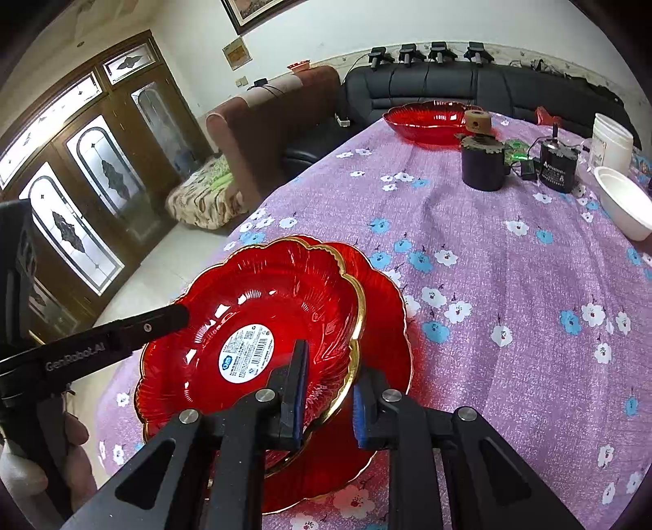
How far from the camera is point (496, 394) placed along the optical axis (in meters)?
0.12

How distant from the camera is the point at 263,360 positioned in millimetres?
140

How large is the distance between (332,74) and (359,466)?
1902mm

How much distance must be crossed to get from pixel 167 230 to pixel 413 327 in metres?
3.13

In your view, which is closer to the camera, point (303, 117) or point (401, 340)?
point (401, 340)

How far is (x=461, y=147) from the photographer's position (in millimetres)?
234

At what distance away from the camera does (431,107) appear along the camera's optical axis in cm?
39.1

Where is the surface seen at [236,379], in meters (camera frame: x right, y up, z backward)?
(-0.052, -0.059, -0.137)

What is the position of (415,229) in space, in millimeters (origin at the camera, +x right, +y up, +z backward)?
(90, 50, -226)

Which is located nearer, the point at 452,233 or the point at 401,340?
the point at 401,340

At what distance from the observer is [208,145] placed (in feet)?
8.69

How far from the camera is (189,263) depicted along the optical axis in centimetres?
186.8

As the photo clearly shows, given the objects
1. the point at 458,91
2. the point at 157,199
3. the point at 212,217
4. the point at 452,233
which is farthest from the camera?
the point at 157,199

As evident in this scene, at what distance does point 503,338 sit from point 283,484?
16.3 centimetres

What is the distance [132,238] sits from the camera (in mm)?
2215

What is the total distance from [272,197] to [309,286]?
9.34 inches

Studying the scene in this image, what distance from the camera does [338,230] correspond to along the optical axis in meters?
0.27
